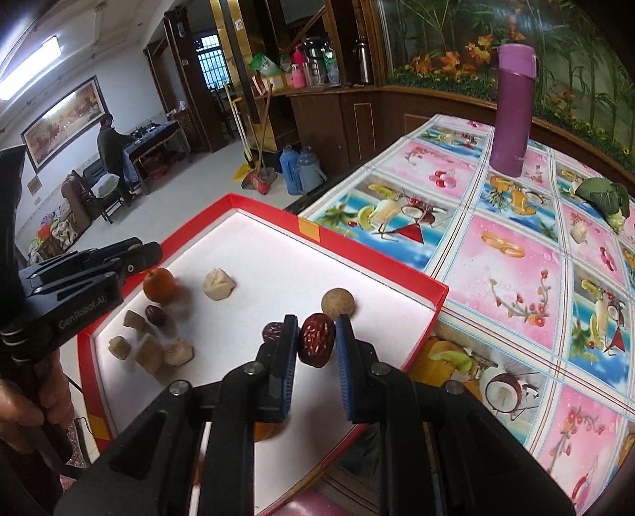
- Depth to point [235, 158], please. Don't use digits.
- one hundred three inches
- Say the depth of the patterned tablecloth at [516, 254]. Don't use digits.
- seven inches
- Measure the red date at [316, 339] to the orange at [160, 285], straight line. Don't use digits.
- seven inches
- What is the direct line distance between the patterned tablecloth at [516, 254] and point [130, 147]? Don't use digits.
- one hundred forty-two inches
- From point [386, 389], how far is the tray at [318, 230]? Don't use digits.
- six inches
